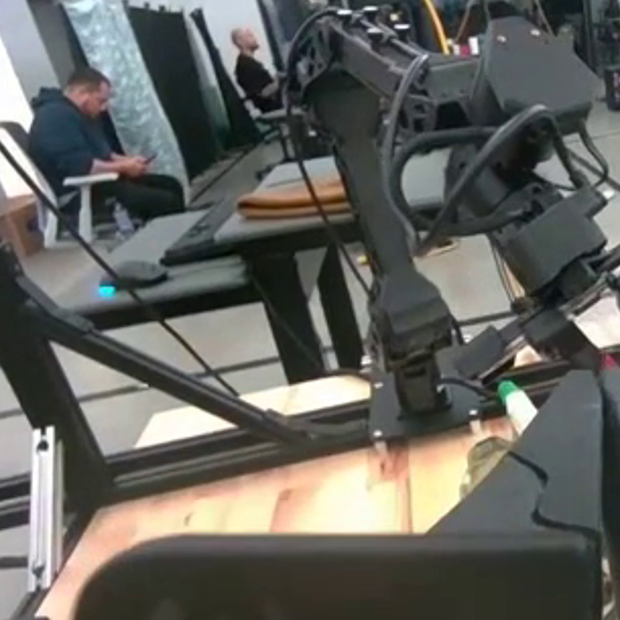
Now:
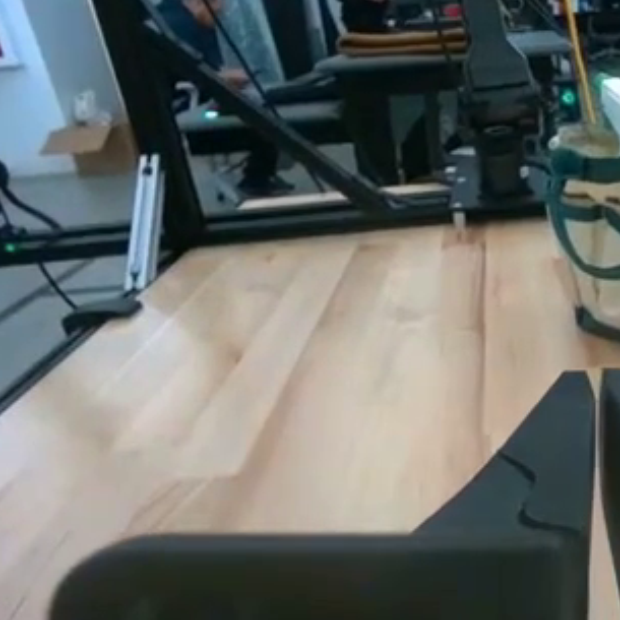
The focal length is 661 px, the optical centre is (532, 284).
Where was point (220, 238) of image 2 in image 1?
[131, 493]
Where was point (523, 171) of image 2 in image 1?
[440, 388]
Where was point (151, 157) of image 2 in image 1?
[45, 430]
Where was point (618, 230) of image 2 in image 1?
hidden
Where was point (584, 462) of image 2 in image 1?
on the gripper
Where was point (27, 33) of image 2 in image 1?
out of view
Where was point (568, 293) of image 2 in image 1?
hidden
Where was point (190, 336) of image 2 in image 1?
out of view
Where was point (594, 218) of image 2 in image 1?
hidden
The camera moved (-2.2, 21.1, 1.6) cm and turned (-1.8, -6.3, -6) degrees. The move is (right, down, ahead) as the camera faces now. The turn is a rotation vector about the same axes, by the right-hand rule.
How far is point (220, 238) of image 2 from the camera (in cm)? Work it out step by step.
In image 1: (131, 493)
Lens distortion: small
Without the rotation = (131, 493) rotated by (1.8, 6.3, 6) degrees = (210, 423)
Disparity in y = 423 - 238 = 185 px
Pixels from centre = 423 - 284 = 139 px
Depth = (focal length * move down - pixels from centre * move ahead) / disparity = (661 * 21.1 - 139 * 1.6) / 185 = (13947.1 - 222.4) / 185 = 13724.7 / 185 = 74.2 cm
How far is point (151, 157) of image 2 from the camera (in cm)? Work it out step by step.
In image 1: (45, 430)
Lens distortion: too large to triangulate
Estimated depth: about 69.4 cm
